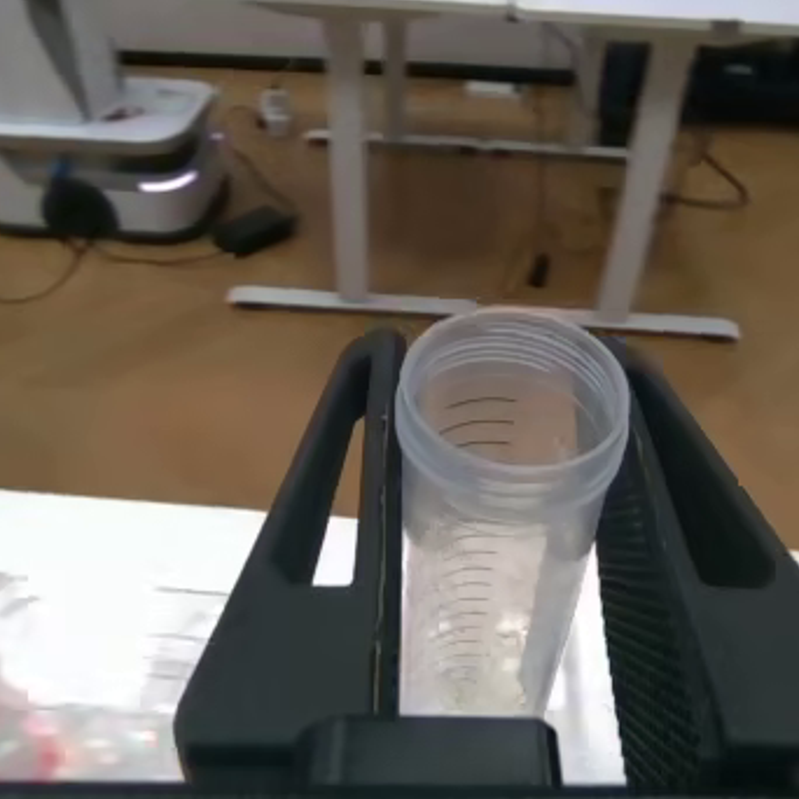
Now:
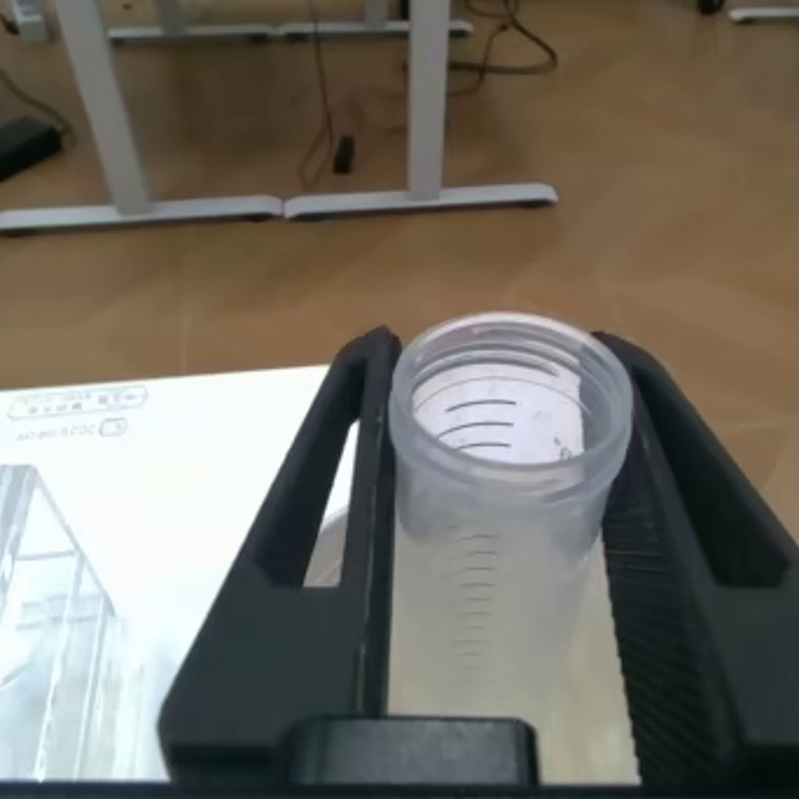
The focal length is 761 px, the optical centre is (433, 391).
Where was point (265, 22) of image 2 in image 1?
[473, 136]
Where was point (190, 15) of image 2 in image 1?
[409, 124]
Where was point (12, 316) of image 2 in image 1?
[244, 380]
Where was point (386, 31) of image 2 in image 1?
[585, 155]
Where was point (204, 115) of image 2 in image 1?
[416, 218]
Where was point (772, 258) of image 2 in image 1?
out of view
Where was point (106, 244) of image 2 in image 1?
[325, 326]
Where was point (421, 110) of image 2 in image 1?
[624, 245]
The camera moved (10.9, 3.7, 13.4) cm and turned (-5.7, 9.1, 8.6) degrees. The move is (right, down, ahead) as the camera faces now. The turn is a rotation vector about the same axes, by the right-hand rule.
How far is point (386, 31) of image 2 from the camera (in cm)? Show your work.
In image 1: (585, 155)
Lens distortion: small
Without the rotation = (585, 155) rotated by (5.7, -9.1, -8.6) degrees = (423, 62)
Parallax in x = 423 - 386 = 37 px
Pixels from centre = 423 - 433 = -10 px
Depth = (focal length · move right - pixels from centre · move ahead) / parallax = (761 · 10.9 - (-10) · 13.4) / 37 = (8294.9 - (-134)) / 37 = 8428.9 / 37 = 227.8 cm
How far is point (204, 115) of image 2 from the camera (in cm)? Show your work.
In image 1: (416, 218)
Lens distortion: small
Without the rotation = (416, 218) rotated by (5.7, -9.1, -8.6) degrees = (259, 146)
Parallax in x = 259 - 204 = 55 px
Pixels from centre = 259 - 433 = -174 px
Depth = (focal length · move right - pixels from centre · move ahead) / parallax = (761 · 10.9 - (-174) · 13.4) / 55 = (8294.9 - (-2331.6)) / 55 = 10626.5 / 55 = 193.2 cm
